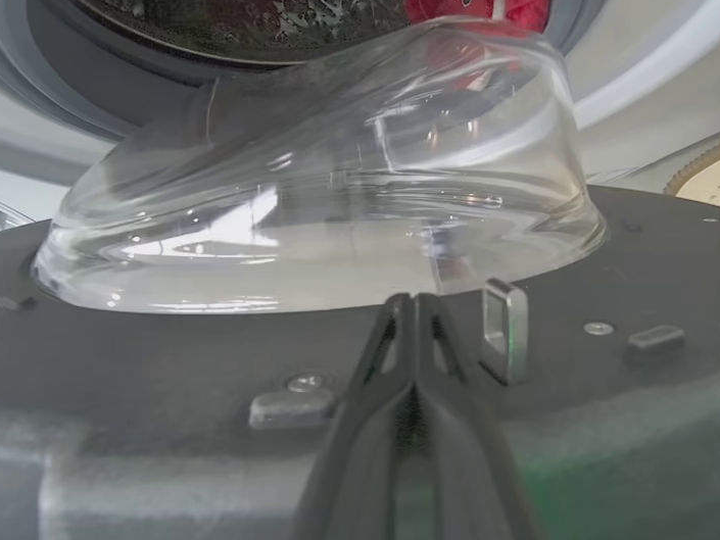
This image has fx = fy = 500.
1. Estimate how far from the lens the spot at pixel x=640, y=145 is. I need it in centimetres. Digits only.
40.4
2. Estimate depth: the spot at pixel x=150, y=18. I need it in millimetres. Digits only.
383
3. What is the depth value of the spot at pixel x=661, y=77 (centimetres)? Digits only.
30.7
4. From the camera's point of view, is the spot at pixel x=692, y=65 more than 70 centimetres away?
nope
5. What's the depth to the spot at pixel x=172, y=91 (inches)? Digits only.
14.8
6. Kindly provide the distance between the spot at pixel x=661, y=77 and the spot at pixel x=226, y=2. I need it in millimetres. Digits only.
337
